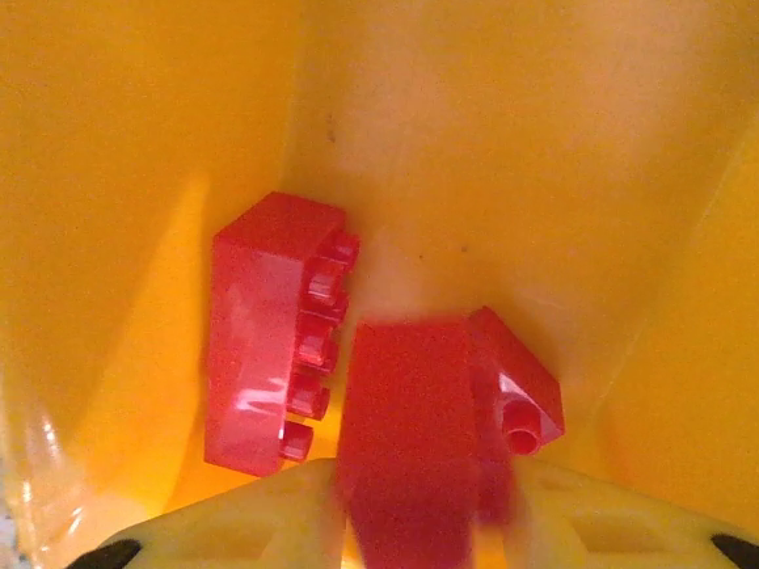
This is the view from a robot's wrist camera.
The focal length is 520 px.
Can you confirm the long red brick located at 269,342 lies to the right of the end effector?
no

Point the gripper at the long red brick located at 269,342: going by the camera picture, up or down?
up

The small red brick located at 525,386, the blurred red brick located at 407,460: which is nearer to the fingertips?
the blurred red brick

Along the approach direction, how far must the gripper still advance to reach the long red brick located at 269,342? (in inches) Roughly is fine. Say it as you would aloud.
one inch

